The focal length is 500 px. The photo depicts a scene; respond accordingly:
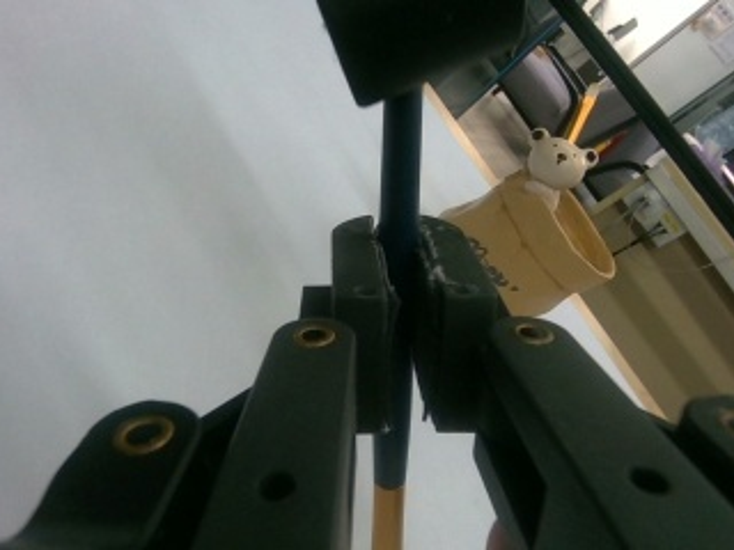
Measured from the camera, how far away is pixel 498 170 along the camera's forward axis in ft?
9.605

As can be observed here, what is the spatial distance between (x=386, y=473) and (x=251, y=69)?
0.244 meters

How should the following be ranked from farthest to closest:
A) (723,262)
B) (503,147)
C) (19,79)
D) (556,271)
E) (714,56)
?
(714,56) → (503,147) → (723,262) → (556,271) → (19,79)

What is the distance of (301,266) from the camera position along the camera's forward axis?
22.3 centimetres

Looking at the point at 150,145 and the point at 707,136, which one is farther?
the point at 707,136

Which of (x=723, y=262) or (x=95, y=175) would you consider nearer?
(x=95, y=175)

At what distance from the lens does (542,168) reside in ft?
0.815

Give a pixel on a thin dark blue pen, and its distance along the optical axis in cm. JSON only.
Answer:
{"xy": [400, 147], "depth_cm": 9.3}

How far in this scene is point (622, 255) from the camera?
4.849 ft

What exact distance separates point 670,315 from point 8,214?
162.4 centimetres

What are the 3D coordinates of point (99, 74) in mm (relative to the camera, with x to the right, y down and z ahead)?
(-110, -82, 201)

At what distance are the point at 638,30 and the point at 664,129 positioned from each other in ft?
15.691

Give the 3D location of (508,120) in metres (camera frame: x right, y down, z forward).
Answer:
(1.059, -1.164, 3.761)

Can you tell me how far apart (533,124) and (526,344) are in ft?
11.188

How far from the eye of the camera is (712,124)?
15.181 feet

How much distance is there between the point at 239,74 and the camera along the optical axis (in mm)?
272

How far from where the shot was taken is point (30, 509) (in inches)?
4.46

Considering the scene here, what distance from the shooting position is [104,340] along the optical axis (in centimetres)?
14.6
